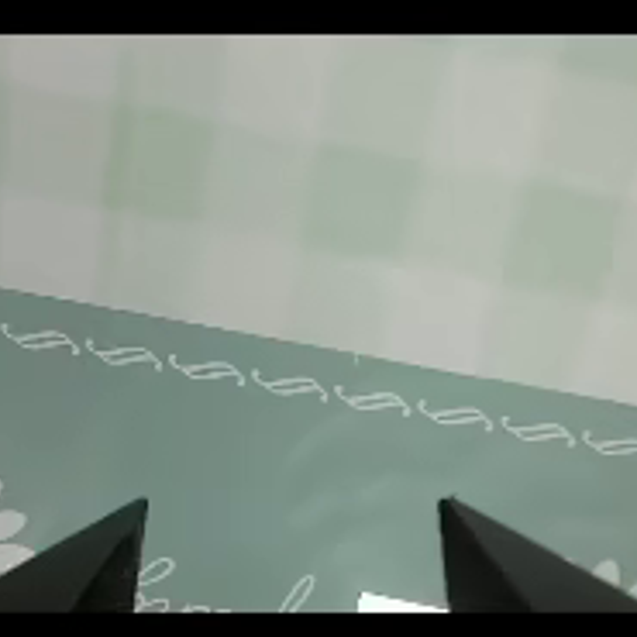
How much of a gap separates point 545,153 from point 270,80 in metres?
0.107

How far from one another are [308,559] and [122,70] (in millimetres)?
219

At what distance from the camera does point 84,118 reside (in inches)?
11.78

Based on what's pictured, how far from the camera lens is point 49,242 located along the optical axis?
312 mm

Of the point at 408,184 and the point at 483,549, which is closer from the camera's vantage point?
the point at 483,549

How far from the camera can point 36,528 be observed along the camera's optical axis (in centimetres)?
34.0

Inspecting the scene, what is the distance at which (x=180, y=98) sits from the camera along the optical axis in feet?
0.979

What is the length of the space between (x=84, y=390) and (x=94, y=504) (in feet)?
0.173

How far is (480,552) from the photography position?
165mm

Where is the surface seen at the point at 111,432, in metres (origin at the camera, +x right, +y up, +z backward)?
(-0.088, -0.048, -0.331)

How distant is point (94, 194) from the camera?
0.307 m

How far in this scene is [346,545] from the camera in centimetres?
35.2

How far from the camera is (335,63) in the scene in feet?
0.972

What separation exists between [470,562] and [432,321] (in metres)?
0.163

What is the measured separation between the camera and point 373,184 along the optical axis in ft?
1.013

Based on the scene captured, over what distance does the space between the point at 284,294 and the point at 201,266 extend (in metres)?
0.035

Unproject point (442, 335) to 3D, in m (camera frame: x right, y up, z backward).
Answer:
(0.051, -0.007, -0.327)

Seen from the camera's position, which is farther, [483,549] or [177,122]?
[177,122]

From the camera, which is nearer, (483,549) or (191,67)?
(483,549)

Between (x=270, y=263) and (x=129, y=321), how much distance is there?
63mm

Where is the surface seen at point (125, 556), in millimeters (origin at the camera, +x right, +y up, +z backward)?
(-43, -52, -170)
